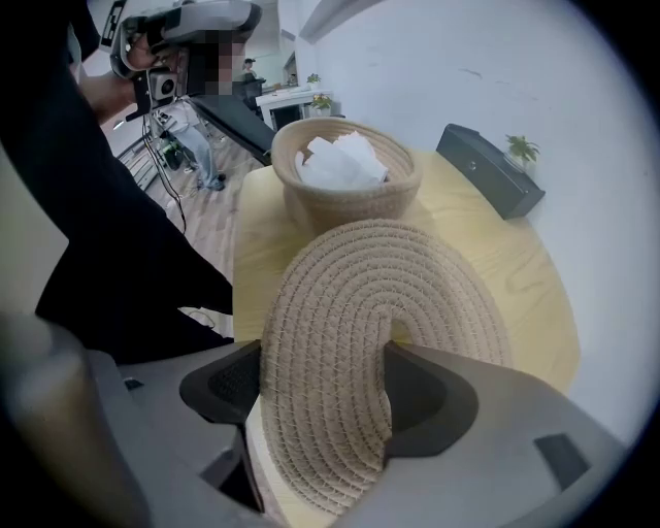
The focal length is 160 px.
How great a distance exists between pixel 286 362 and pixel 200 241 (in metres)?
1.528

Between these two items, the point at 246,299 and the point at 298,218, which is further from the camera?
the point at 298,218

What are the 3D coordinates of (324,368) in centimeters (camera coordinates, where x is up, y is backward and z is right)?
(-5.8, -7.8, -0.3)

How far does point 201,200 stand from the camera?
1.368m

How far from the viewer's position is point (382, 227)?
0.103 metres

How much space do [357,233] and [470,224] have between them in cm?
23.7

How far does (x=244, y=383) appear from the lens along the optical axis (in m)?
0.061

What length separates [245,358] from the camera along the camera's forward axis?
65mm

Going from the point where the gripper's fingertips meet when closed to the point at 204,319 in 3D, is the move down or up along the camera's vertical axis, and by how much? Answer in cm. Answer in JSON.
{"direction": "down", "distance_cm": 30.0}

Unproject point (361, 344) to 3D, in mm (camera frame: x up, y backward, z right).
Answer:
(-46, -83, 18)

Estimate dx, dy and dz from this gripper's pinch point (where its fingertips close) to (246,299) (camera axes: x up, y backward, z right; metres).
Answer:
(0.014, -0.056, -0.086)

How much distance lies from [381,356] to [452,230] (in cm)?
21.7

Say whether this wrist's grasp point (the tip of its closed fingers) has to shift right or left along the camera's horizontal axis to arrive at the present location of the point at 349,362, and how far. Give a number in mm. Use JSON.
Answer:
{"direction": "right", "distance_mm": 18}

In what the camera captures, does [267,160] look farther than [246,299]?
Yes

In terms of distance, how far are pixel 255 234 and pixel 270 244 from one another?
0.106 ft

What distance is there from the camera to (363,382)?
0.076m

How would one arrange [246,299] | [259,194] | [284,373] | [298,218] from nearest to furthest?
[284,373], [246,299], [298,218], [259,194]

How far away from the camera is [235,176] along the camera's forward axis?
149.2cm

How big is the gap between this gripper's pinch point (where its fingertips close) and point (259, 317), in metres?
0.082

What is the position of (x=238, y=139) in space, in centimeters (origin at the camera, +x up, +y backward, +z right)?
(36.1, -34.0, -26.1)

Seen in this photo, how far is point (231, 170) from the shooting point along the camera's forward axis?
1567 millimetres

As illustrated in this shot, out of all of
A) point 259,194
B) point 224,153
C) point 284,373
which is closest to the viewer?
point 284,373

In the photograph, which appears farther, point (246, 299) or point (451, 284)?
point (246, 299)

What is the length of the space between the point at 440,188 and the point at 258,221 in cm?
32.1

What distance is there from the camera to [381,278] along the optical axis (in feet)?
0.321

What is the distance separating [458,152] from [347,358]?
451 millimetres

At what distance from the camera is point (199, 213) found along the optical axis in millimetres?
1274
